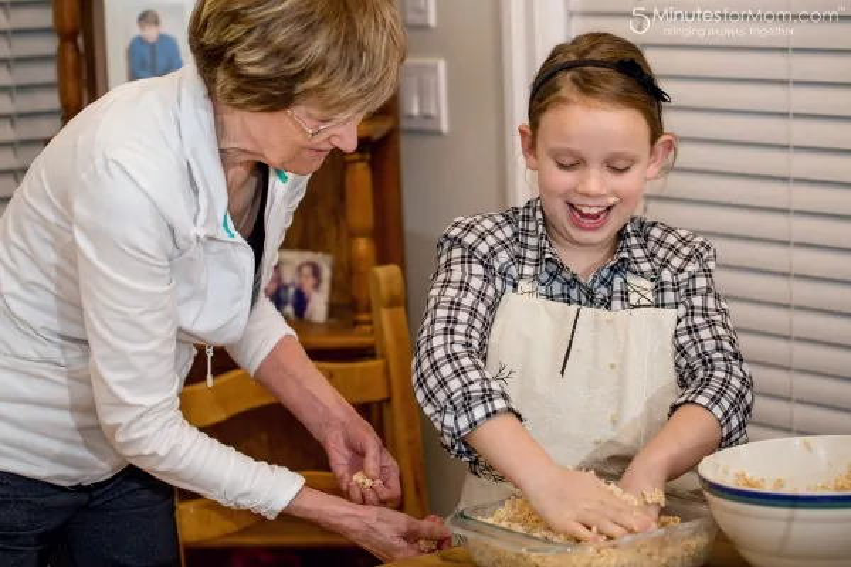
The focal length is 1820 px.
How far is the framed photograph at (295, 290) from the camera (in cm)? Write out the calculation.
Edges: (300, 250), (300, 320)
True size ~ 10.0 cm
Size in the image = 320 - 250 = 70 px
Distance = focal length * true size / size in the image = 1820 * 10.0 / 70 = 260.0 cm
